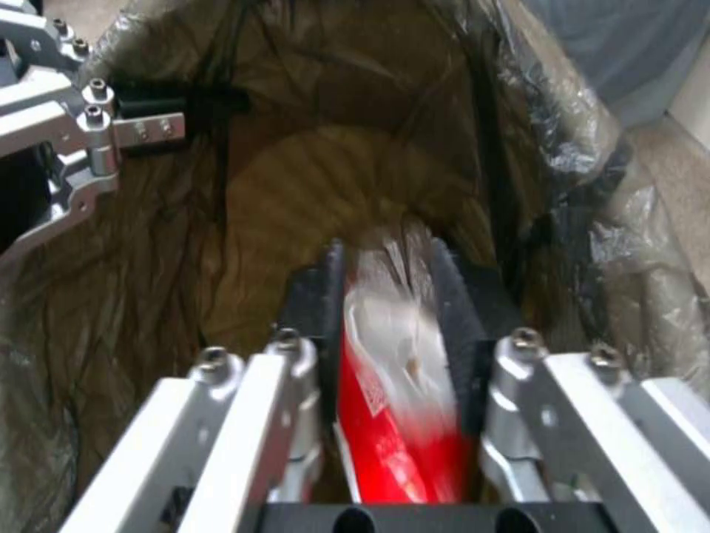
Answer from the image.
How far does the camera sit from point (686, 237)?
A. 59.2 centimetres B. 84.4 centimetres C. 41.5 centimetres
A. 59.2 centimetres
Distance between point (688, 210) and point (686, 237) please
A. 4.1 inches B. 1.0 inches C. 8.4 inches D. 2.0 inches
D. 2.0 inches
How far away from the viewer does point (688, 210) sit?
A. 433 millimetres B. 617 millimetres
B. 617 millimetres
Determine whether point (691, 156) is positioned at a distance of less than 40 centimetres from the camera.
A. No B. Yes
A. No
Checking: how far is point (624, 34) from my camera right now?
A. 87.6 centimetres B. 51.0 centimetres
B. 51.0 centimetres
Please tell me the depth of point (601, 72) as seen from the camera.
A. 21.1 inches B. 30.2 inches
A. 21.1 inches
